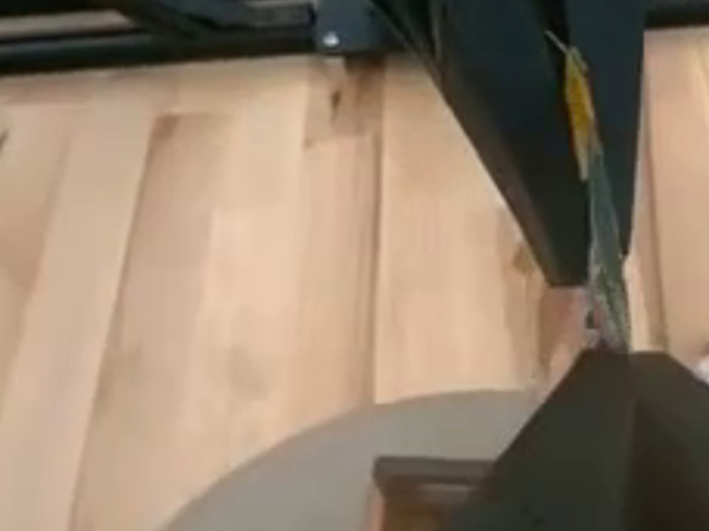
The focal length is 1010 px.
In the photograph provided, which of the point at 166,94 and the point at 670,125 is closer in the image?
the point at 670,125

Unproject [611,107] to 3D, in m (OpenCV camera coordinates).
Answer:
(0.032, -0.019, 0.120)

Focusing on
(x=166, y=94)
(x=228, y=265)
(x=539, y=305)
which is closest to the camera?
(x=539, y=305)

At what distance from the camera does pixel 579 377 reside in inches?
3.71

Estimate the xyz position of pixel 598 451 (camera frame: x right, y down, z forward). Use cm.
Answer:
(1.9, 1.5, 7.8)

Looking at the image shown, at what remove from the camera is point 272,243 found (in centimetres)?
56.1

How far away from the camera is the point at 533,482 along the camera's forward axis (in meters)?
0.073

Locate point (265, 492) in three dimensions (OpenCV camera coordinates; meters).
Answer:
(-0.038, 0.103, 0.479)

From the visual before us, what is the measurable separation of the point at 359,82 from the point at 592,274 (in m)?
0.512

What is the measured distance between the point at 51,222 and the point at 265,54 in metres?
0.161

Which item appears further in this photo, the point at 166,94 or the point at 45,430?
the point at 166,94

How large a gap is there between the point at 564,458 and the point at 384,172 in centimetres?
50.2

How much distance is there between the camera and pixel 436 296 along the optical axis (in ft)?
1.713

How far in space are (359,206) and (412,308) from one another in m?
0.075

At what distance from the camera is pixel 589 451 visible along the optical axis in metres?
0.078

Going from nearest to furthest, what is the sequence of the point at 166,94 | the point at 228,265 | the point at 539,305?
the point at 539,305
the point at 228,265
the point at 166,94

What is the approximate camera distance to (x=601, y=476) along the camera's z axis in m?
0.073

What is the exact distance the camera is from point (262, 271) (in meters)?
0.551

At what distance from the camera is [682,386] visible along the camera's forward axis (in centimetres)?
9.2

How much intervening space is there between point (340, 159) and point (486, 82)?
0.466 meters

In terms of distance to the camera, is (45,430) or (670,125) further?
(670,125)

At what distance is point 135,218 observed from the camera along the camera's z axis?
1.926ft
